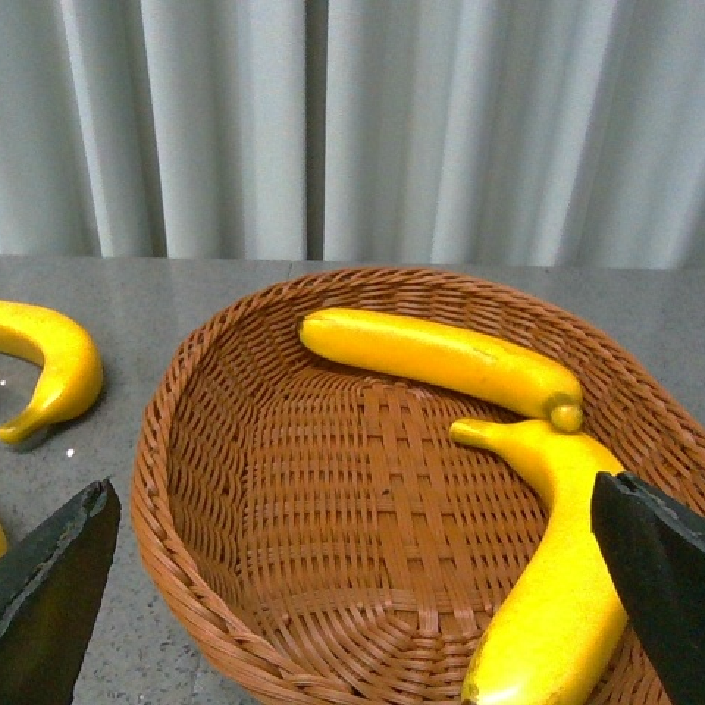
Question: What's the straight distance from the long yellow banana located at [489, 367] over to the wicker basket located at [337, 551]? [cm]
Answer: 14.4 cm

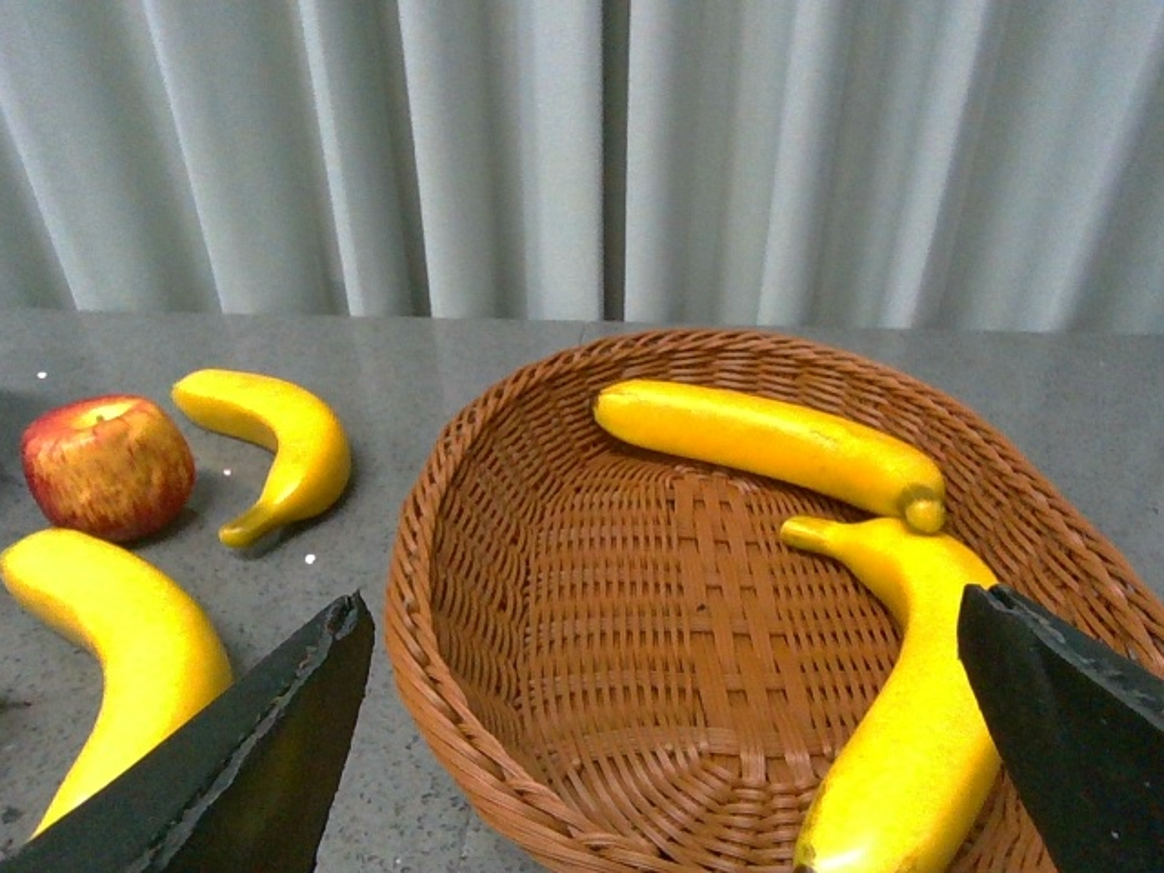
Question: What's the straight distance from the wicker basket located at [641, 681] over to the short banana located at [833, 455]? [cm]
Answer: 14.4 cm

